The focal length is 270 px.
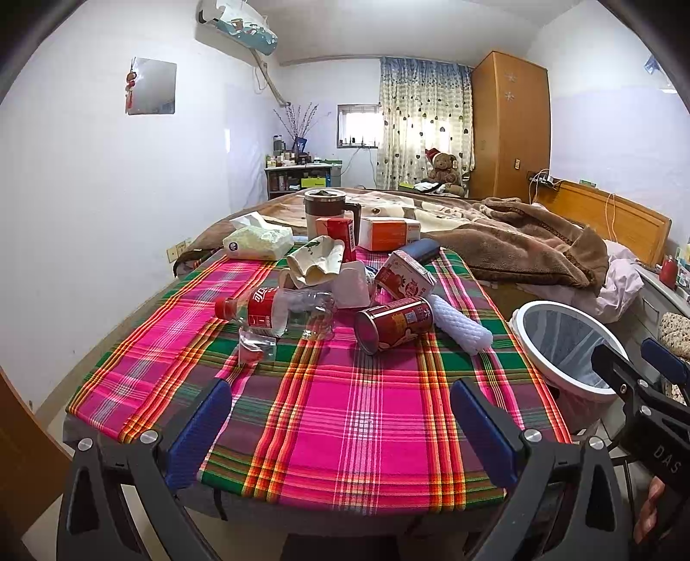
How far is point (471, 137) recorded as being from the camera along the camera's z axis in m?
2.12

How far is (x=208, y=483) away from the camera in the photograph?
0.15m

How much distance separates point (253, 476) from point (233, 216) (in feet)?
3.44

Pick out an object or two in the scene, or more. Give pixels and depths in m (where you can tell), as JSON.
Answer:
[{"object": "red can", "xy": [395, 324], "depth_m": 0.277}, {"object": "white foam net", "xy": [459, 324]}, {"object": "crushed clear bottle", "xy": [276, 309]}, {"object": "tissue pack", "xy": [257, 242], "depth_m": 0.516}, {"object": "plaid cloth", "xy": [345, 414], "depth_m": 0.222}, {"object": "crumpled paper cup", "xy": [317, 259], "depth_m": 0.383}]

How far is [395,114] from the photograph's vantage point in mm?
2212

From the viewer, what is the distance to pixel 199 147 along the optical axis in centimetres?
139.7

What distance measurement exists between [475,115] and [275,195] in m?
2.29

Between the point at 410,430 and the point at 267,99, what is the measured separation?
296.2cm

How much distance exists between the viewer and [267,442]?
192 millimetres

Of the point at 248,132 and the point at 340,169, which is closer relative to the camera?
the point at 248,132

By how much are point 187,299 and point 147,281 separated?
3.898ft

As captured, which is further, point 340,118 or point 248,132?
point 340,118

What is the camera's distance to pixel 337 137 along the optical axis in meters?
2.50

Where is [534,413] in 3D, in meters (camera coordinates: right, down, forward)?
(0.197, 0.113, 0.201)

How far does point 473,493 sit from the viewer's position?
14.4 centimetres

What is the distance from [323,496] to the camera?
0.500 ft

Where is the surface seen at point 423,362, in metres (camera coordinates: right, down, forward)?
(0.090, 0.066, 0.280)

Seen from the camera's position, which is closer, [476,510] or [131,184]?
[476,510]
